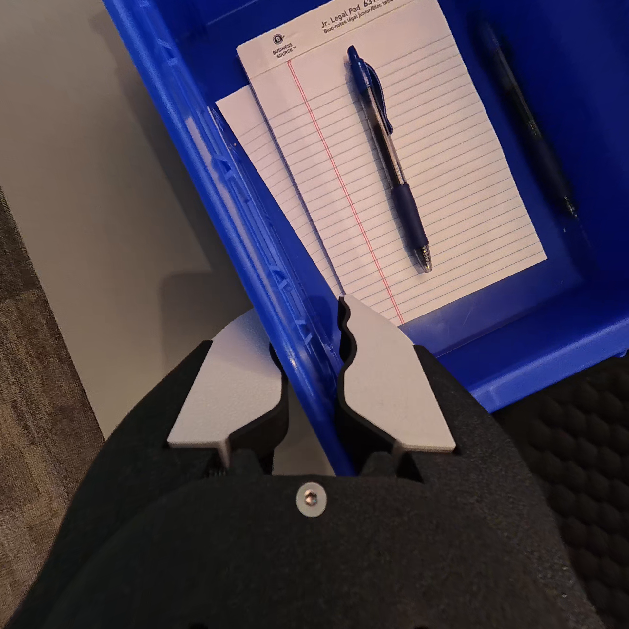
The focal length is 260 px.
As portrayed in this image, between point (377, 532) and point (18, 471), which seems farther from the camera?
point (18, 471)

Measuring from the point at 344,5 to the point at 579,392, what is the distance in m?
0.284

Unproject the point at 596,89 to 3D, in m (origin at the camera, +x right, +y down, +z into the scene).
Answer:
(0.148, -0.119, 0.139)

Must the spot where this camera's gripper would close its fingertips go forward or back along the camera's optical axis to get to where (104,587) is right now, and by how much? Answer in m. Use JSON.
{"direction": "back", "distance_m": 0.105}

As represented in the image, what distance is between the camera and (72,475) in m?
0.934

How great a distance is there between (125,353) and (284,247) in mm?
131

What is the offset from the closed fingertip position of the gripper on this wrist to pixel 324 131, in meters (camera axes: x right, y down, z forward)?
(0.007, -0.110, 0.025)

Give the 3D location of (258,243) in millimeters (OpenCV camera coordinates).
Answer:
(-20, -25, 94)

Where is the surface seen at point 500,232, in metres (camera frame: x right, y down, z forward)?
(0.122, -0.054, 0.173)

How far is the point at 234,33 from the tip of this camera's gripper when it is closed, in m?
0.179

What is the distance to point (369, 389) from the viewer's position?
77 millimetres

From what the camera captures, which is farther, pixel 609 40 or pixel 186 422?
pixel 609 40

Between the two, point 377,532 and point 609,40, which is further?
point 609,40

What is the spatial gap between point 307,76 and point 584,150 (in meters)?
0.171

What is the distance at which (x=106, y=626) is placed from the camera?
3.6 cm

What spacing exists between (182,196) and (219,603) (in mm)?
199

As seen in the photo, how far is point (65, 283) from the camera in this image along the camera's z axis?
17.9 centimetres

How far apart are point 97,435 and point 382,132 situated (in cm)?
123.3

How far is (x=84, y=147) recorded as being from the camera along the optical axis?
0.578ft

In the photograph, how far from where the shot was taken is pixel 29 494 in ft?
3.080

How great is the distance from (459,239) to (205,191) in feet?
0.522

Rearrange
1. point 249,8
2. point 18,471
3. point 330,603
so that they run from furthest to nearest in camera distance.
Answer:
point 18,471 > point 249,8 > point 330,603

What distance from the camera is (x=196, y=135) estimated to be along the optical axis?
8.5 cm

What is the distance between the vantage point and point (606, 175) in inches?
5.86

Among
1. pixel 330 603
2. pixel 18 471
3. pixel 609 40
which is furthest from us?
pixel 18 471

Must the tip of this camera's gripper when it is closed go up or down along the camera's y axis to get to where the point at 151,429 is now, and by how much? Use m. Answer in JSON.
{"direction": "down", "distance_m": 0.036}

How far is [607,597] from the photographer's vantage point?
0.546 feet
